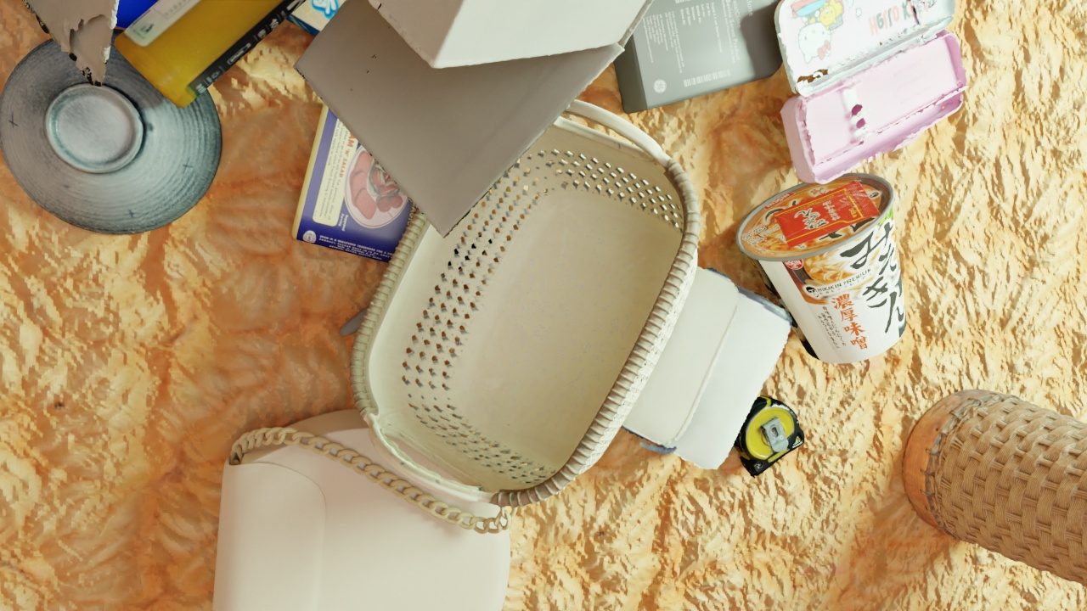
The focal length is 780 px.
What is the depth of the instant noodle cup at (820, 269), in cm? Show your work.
Edges: (840, 176), (839, 364)
Physical size ≈ 15.6 cm
Size in pixels = √((840 − 839)² + (364 − 176)²) = 188 px
Depth = focal length × physical size / size in pixels = 780 × 15.6 / 188 = 64.7 cm
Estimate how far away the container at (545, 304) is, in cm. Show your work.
Edges: (620, 116), (432, 494)
Physical size ≈ 28.3 cm
Size in pixels = √((620 − 432)² + (494 − 116)²) = 422 px
Depth = focal length × physical size / size in pixels = 780 × 28.3 / 422 = 52.3 cm
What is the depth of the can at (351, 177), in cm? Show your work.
Edges: (329, 110), (297, 239)
Physical size ≈ 9.5 cm
Size in pixels = √((329 − 297)² + (239 − 110)²) = 133 px
Depth = focal length × physical size / size in pixels = 780 × 9.5 / 133 = 55.7 cm
